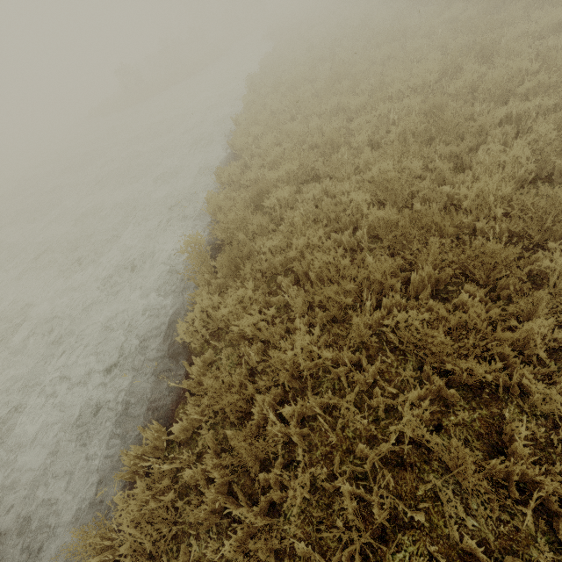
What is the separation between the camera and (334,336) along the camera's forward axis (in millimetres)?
3744

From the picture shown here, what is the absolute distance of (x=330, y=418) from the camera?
2906 mm

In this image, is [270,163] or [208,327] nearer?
[208,327]

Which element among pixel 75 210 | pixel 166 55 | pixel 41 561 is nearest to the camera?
pixel 41 561

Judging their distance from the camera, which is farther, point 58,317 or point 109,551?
point 58,317

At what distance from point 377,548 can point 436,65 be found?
961 cm

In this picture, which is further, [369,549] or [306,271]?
[306,271]

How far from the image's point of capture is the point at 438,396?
2904mm

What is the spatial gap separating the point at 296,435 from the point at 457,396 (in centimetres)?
163

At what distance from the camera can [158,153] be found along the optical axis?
13062mm

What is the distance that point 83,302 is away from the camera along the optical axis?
21.8 feet

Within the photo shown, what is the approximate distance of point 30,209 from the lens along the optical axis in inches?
543

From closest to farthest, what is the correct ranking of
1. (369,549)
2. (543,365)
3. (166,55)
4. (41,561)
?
1. (369,549)
2. (543,365)
3. (41,561)
4. (166,55)

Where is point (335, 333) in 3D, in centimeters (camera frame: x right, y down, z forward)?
(74, 70, 377)

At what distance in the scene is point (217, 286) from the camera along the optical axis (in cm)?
501

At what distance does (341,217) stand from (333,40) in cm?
1235

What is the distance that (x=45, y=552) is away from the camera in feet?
10.7

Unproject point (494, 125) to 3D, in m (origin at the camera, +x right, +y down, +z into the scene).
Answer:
(4.17, -3.04, 5.48)

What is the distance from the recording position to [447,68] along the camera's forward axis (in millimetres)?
7238

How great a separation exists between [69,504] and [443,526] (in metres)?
4.27
